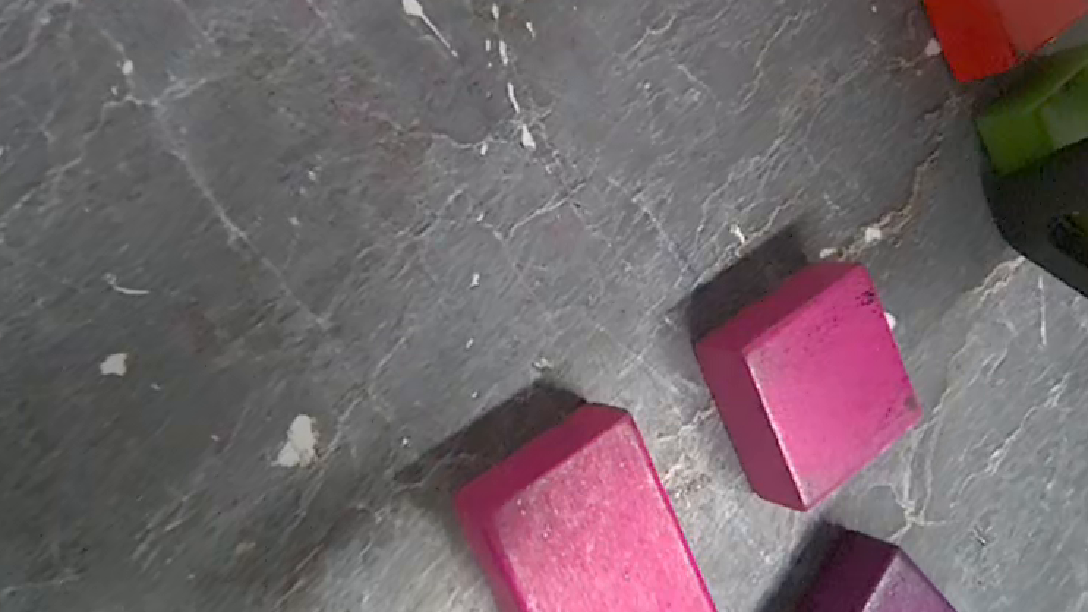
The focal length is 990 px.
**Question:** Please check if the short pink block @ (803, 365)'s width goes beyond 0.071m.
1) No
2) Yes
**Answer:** 1) No

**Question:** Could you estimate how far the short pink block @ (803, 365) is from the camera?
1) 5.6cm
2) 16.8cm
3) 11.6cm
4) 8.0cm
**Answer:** 2) 16.8cm

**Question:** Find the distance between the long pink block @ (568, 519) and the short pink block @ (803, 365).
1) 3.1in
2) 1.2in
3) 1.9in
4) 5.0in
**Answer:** 3) 1.9in

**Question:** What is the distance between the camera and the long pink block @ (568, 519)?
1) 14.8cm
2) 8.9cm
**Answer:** 1) 14.8cm

